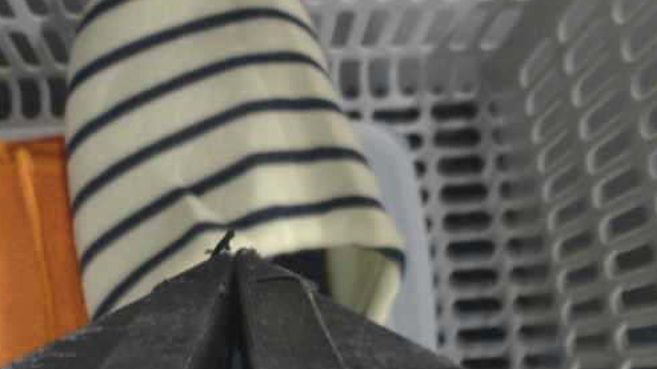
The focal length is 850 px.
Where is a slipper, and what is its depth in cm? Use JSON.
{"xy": [215, 147], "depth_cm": 27.3}
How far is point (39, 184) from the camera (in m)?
0.325
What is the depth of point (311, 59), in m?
0.301
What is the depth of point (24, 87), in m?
0.441
